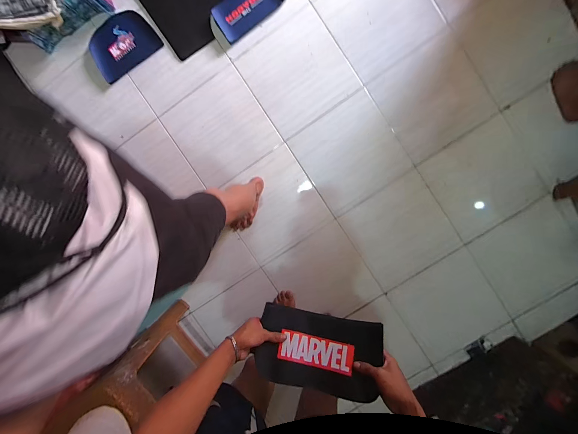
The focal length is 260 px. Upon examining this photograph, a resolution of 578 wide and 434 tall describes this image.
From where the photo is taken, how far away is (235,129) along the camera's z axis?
1148mm

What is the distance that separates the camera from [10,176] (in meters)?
0.161

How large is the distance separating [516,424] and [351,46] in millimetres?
1699

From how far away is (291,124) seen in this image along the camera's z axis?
1119mm

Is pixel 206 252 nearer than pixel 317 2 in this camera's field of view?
Yes

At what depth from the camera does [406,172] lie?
1.123 metres

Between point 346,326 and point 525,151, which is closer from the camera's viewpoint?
point 346,326

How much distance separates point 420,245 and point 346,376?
0.782 meters

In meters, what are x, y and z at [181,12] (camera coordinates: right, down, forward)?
(-0.437, -0.831, 1.067)

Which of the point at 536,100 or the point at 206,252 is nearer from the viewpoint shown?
the point at 206,252

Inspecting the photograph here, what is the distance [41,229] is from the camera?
6.88 inches

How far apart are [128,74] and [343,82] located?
926 millimetres

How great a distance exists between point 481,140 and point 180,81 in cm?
132.6

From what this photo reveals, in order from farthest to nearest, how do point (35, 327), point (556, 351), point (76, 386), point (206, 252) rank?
point (556, 351) → point (76, 386) → point (206, 252) → point (35, 327)

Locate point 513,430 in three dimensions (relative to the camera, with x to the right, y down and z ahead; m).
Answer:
(0.925, 0.878, 1.079)

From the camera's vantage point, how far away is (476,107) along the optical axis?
1.109 metres

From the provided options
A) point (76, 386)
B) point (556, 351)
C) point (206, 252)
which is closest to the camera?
point (206, 252)

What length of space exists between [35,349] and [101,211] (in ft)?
0.366

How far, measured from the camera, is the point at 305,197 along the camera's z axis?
117.8 centimetres

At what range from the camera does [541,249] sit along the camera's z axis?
117.0 cm

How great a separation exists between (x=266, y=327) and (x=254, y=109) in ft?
2.924

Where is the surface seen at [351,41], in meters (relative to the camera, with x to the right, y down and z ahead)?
(0.260, -0.730, 1.089)

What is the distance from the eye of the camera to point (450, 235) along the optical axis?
3.743 ft
